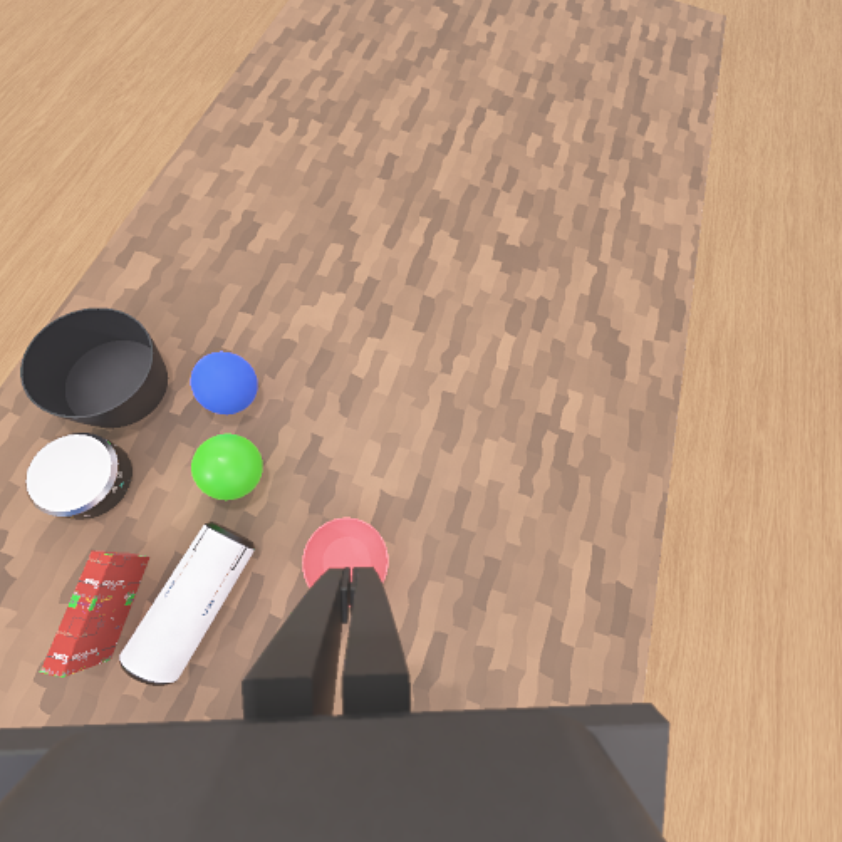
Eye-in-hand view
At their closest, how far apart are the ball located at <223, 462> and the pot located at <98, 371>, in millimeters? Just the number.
84
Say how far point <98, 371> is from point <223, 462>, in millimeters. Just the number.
220
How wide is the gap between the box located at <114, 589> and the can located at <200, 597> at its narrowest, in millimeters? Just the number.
22
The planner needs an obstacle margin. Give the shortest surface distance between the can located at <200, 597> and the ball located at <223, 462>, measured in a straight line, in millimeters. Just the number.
22
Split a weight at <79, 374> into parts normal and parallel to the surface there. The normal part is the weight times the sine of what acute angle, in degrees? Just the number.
89
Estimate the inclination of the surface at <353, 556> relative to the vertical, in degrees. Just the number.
90
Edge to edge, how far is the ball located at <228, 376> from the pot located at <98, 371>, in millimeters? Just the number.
37
